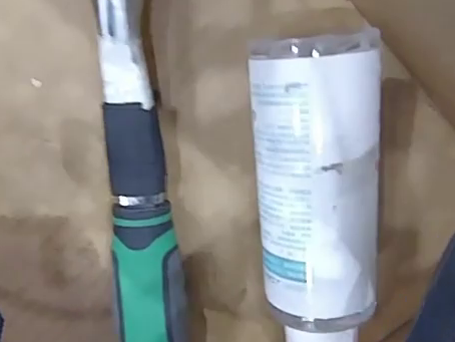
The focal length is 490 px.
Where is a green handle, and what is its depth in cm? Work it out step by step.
Location: (146, 265)
Edges: (116, 305), (187, 301)
Size in pixels = √((187 - 116)² + (305 - 301)²) = 71 px
Physical size ≈ 2.8 cm
Distance from the camera = focal length · physical size / size in pixels = 490 · 2.8 / 71 = 19.3 cm
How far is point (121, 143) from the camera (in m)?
0.18
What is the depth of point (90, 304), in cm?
22.6
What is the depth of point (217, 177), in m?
0.20
